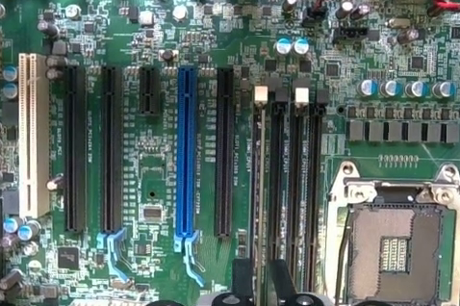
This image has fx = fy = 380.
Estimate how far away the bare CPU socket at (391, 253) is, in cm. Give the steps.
Actual span: about 4.9 cm
Endpoints: (349, 251), (438, 256)
Span in the image = sqrt((438 - 349)^2 + (256 - 251)^2) = 89 px
Distance = focal length * actual span / span in the image = 380 * 4.9 / 89 = 20.9 cm
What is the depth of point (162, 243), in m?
0.21
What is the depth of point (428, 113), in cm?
20.5
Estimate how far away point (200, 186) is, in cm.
21.0
